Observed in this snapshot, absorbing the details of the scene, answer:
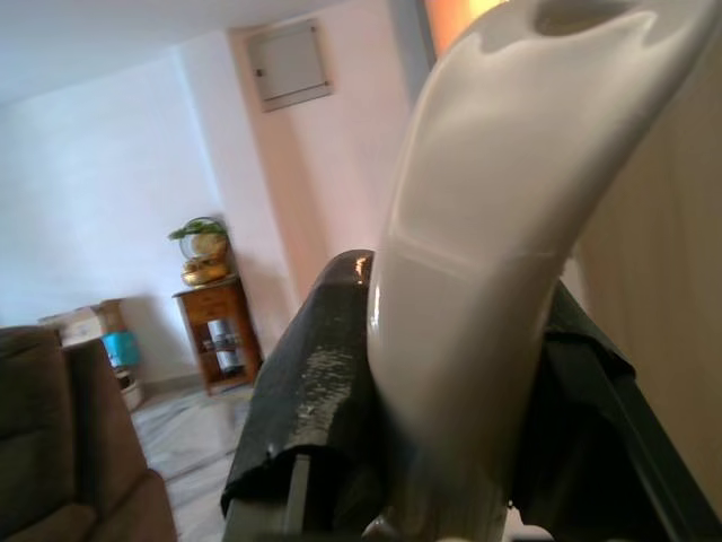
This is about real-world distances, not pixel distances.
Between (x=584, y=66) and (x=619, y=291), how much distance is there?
3.286 feet

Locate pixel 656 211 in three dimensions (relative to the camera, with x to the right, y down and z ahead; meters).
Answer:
(0.580, -0.110, 0.901)

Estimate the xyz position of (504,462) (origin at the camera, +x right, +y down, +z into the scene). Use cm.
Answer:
(2.1, 2.8, 6.6)

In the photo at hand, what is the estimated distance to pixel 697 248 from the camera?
0.906 meters

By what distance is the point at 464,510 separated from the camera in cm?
6.6

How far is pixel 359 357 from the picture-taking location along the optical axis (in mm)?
62

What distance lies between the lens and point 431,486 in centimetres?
6.4

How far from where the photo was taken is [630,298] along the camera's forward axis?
36.83 inches

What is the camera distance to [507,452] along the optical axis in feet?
0.214

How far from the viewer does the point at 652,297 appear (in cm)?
93.1

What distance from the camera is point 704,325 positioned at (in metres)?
0.931

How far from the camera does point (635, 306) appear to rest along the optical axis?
938 millimetres

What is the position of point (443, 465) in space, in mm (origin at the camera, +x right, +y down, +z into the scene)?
(11, 27, 62)
